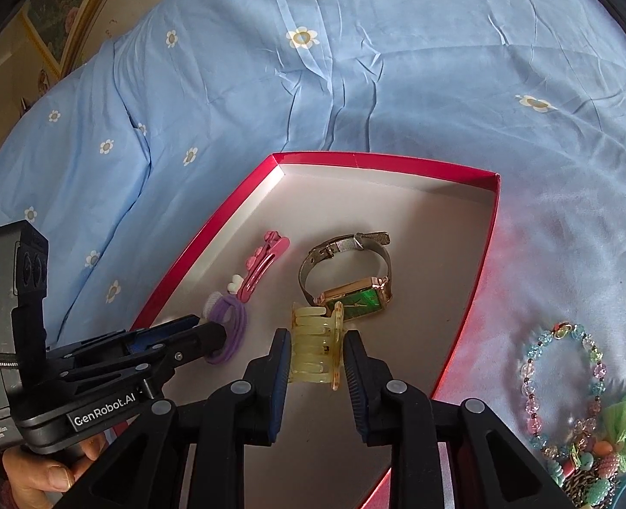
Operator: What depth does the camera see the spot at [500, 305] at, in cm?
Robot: 11.3 centimeters
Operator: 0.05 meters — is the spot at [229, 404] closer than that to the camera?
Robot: nope
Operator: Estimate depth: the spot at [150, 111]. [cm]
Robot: 52.1 centimeters
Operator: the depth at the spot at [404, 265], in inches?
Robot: 6.0 inches
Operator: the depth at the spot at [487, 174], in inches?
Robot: 5.4 inches
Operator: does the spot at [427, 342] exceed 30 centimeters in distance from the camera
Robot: nope
